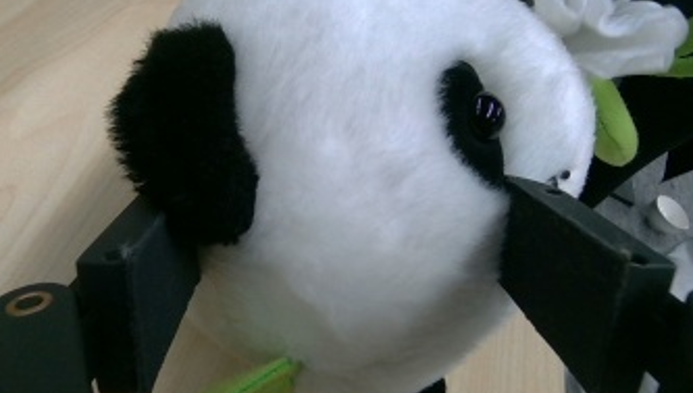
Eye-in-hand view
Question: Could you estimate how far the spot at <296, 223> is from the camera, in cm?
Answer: 9.8 centimeters

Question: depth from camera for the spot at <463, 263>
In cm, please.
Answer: 10.0 centimeters

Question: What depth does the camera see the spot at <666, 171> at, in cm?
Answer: 131.7 centimeters

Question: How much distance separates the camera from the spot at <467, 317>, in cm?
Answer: 10.8 centimeters

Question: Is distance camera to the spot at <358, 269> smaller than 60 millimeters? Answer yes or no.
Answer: No

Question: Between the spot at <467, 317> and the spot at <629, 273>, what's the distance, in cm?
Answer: 4.7 centimeters

